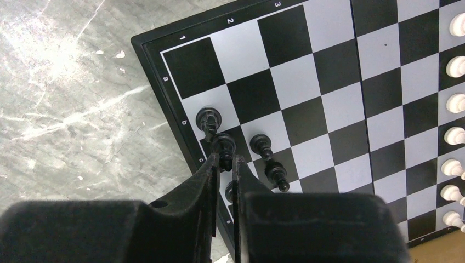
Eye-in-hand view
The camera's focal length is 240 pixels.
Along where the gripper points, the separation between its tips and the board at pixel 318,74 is 58 mm.
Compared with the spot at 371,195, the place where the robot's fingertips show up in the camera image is higher.
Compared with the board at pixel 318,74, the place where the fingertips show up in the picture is lower.
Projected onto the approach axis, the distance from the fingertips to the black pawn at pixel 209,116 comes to 24 mm.
